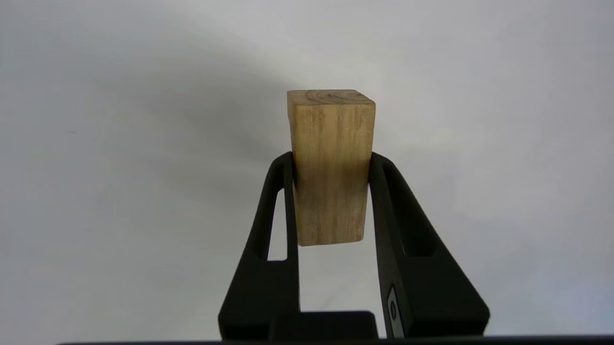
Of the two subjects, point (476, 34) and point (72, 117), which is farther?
point (476, 34)

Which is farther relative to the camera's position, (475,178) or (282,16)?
(475,178)

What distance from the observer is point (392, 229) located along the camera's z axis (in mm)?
84

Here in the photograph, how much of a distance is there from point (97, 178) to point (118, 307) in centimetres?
10.0

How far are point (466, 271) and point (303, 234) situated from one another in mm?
221

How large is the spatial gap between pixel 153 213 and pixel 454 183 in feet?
0.716

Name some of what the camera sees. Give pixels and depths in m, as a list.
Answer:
- arched building block (331,124): 0.105 m

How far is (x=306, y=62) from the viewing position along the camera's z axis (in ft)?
0.604

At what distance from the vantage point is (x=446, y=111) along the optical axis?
8.47 inches

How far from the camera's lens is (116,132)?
0.177 meters

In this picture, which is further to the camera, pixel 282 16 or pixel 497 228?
pixel 497 228

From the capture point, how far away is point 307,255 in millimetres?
236

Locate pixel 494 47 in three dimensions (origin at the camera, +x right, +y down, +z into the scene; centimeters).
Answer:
(12.2, -8.6, 20.5)

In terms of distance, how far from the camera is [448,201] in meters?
0.245

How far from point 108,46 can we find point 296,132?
0.416 ft

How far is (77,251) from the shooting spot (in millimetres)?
198

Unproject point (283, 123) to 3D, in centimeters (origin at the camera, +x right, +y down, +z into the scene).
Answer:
(-1.8, -3.4, 19.5)

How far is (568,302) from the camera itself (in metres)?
0.333
